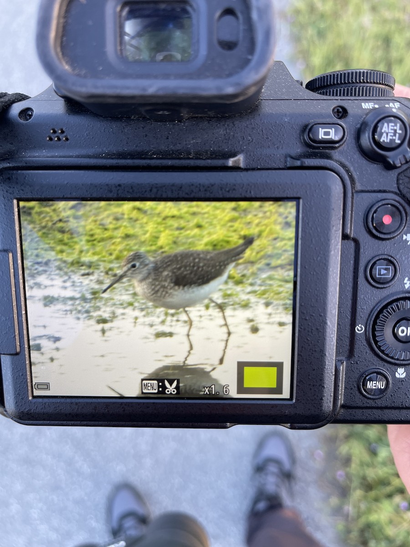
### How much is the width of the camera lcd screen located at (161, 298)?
7 cm

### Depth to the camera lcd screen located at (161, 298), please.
14 cm

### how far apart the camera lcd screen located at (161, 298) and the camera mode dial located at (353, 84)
7 cm

